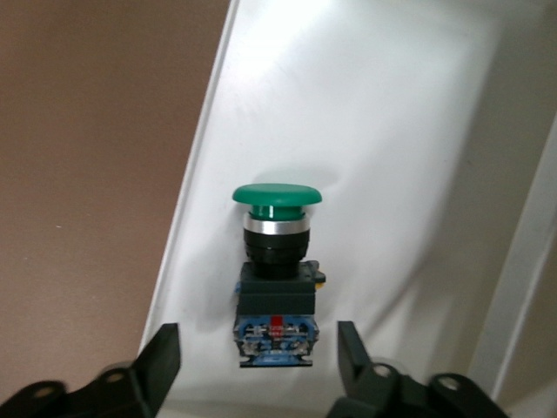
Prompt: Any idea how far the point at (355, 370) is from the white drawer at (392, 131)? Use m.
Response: That's roughly 0.162 metres.

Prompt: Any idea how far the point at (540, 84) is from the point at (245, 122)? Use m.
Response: That's roughly 0.197 metres.

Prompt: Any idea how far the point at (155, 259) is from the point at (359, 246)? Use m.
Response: That's roughly 0.153 metres.

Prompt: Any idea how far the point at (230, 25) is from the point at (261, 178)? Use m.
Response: That's roughly 0.106 metres.

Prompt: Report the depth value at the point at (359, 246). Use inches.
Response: 9.2 inches, roughly.

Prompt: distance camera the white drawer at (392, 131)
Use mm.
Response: 226 millimetres, roughly.

